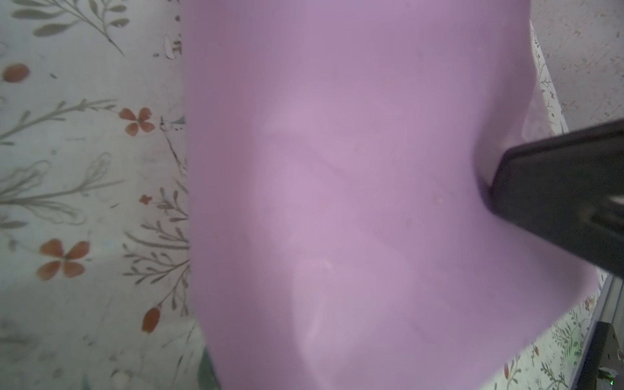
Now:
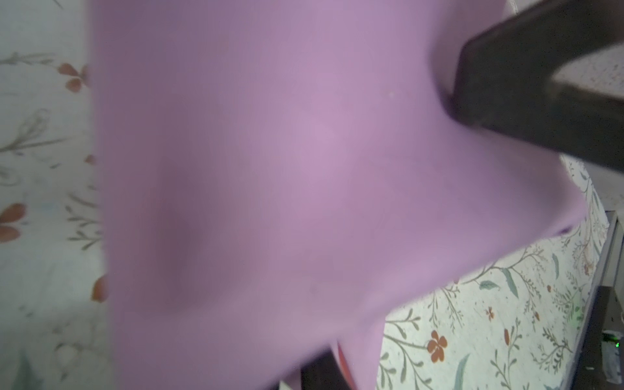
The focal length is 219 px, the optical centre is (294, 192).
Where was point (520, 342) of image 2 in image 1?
[519, 376]
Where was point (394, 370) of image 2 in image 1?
out of view
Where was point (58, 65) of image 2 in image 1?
[120, 110]
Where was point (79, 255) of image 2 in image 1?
[133, 289]
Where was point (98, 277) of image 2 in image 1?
[148, 309]
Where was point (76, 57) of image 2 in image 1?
[136, 102]
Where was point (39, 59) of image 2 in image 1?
[103, 105]
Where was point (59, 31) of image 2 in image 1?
[120, 78]
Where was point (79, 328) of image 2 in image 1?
[131, 356]
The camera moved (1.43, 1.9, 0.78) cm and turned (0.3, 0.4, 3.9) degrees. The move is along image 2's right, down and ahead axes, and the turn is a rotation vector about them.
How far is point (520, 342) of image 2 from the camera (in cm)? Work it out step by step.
Match in image 1: (519, 376)
Lens distortion: small, but non-square pixels can throw off triangulation
Depth ≈ 18.1 cm
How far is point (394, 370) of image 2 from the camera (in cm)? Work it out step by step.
Match in image 1: out of view, so can't triangulate
Depth ≈ 12.2 cm
